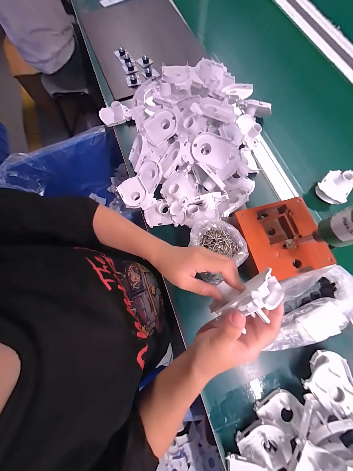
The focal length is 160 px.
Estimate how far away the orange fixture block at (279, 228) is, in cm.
34.5
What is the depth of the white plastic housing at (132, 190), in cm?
40.9
